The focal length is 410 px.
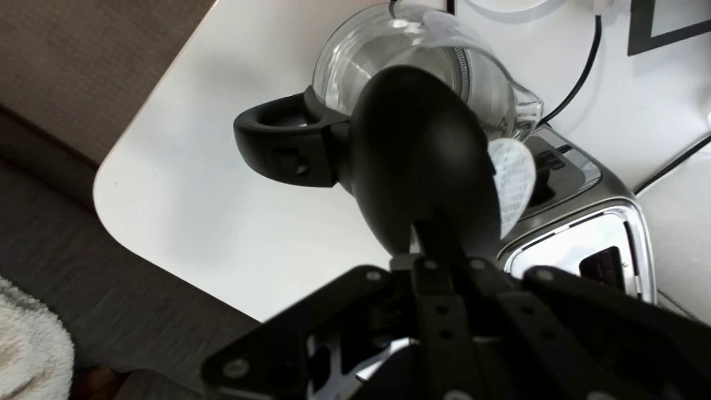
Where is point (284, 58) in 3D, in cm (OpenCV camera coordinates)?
(-7.7, -14.8, 42.2)

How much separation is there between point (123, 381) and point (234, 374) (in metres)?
1.140

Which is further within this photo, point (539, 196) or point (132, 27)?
point (132, 27)

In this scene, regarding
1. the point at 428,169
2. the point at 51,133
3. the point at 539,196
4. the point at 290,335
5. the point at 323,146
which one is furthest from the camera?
the point at 51,133

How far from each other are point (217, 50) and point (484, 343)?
40.3 cm

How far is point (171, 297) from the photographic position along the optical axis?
3.079 feet

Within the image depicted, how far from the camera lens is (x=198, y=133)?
44.4 cm

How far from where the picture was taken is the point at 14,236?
84.4 centimetres

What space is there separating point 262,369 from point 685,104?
0.627 metres

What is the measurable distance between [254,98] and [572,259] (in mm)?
345

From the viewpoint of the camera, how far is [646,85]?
49.3 cm

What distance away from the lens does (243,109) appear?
1.441 feet

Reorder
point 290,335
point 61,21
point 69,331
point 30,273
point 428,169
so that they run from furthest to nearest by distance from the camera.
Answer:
point 61,21, point 69,331, point 30,273, point 428,169, point 290,335

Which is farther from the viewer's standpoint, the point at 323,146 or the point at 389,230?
the point at 323,146

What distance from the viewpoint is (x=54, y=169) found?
106.2 centimetres

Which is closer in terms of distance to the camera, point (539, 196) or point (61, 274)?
point (539, 196)

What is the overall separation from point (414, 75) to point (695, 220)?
627mm

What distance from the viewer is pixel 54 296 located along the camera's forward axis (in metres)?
0.874

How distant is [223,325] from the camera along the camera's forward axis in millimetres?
986

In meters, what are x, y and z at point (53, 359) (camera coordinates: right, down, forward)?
(-0.664, 0.344, 0.888)

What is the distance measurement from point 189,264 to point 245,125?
0.947 ft

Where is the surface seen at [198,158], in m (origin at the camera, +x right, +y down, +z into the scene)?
(-0.179, -0.049, 0.456)

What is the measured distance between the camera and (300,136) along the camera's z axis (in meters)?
0.255
